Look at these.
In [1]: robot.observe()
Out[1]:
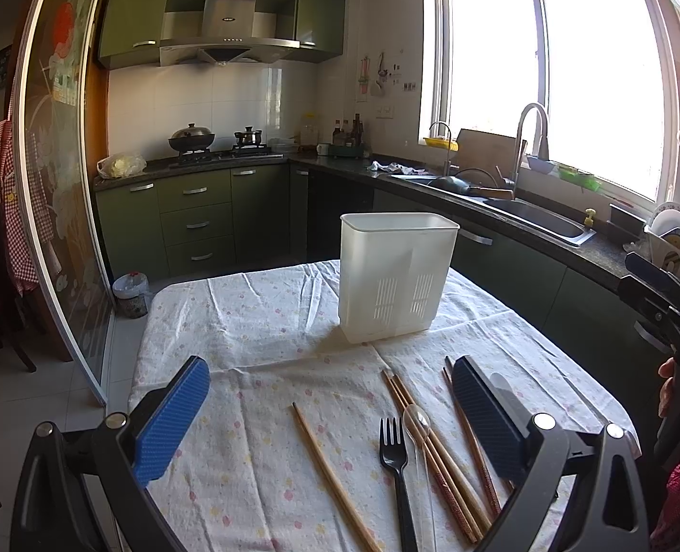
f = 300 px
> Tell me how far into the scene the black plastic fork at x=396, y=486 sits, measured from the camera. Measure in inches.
about 8.1 inches
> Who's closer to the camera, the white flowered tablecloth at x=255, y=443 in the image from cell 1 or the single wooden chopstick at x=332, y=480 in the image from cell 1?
the single wooden chopstick
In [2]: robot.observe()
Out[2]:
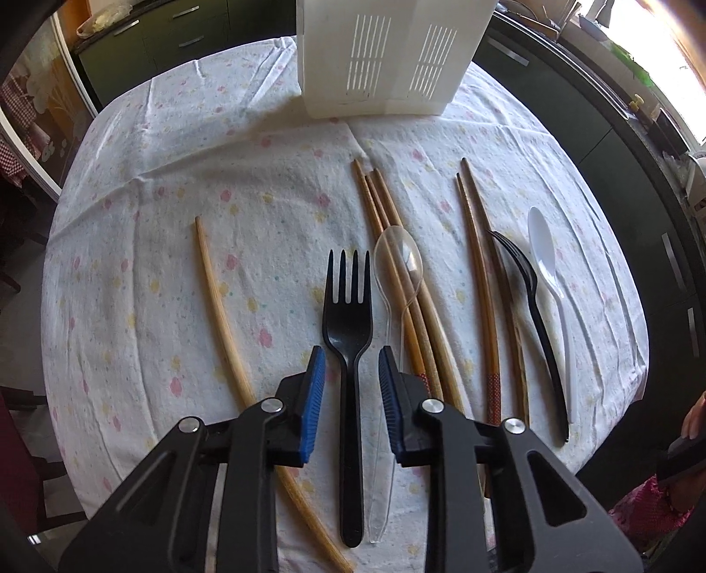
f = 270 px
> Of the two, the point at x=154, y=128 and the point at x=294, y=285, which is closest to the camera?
the point at x=294, y=285
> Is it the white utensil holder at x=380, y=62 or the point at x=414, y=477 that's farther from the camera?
the white utensil holder at x=380, y=62
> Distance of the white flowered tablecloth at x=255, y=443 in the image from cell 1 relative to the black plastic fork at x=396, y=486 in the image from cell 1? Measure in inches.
about 5.4 inches
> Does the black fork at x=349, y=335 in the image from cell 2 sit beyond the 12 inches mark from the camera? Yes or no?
no
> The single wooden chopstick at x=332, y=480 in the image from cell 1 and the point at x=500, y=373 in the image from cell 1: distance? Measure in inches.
about 10.1 inches
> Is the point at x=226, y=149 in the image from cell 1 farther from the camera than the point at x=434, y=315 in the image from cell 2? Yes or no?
yes
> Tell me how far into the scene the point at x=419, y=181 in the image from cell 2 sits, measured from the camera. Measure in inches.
about 7.1 inches
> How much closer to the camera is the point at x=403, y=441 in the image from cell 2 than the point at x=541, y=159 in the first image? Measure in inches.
28.1 inches
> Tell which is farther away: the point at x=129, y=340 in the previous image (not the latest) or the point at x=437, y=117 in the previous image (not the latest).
the point at x=437, y=117 in the previous image (not the latest)
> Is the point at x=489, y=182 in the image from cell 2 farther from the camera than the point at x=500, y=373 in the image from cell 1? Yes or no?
no
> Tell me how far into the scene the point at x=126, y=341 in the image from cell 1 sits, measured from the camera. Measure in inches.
about 50.1 inches
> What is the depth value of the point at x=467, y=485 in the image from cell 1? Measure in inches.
about 7.9 inches
